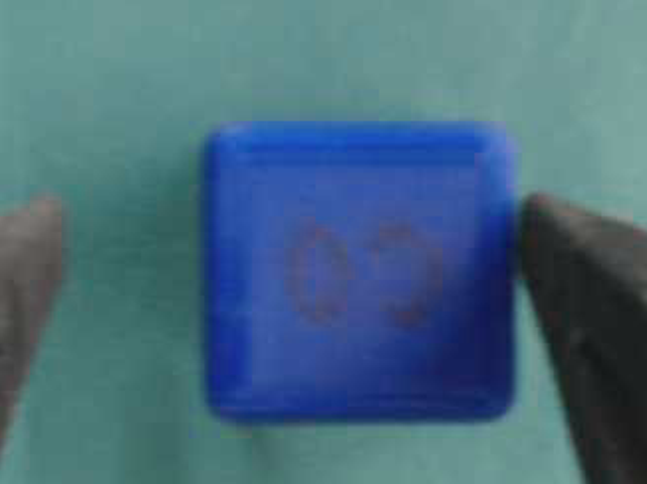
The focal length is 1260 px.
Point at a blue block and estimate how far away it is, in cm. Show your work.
Pixel: (362, 270)
Edges: (203, 271), (513, 271)
Size in pixels = 513 - 203 = 310 px
True size ≈ 3.8 cm
Depth = focal length · true size / size in pixels = 1260 · 3.8 / 310 = 15.4 cm
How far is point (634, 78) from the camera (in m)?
0.194
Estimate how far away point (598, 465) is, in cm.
13.6
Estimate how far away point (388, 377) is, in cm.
15.1
